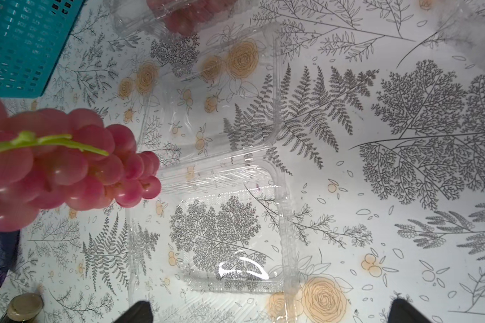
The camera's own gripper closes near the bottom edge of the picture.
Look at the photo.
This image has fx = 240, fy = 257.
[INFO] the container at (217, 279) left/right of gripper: left
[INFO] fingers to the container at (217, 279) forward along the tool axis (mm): 124
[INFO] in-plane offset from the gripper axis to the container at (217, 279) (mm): left: 55; down: 122
